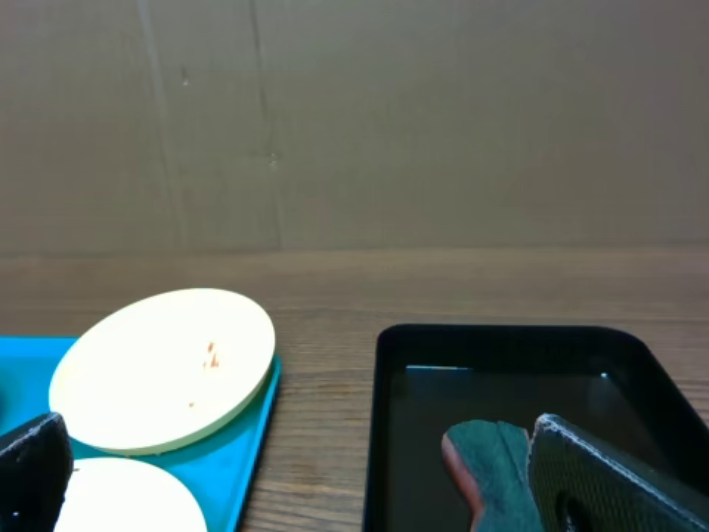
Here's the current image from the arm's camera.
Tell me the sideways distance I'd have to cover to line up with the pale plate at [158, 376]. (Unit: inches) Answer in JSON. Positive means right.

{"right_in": -4.7}

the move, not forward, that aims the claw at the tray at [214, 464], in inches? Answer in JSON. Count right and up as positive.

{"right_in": -2.2, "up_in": -7.4}

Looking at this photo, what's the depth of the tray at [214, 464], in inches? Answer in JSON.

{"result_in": 12.8}

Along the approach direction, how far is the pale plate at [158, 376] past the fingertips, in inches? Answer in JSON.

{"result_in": 10.1}

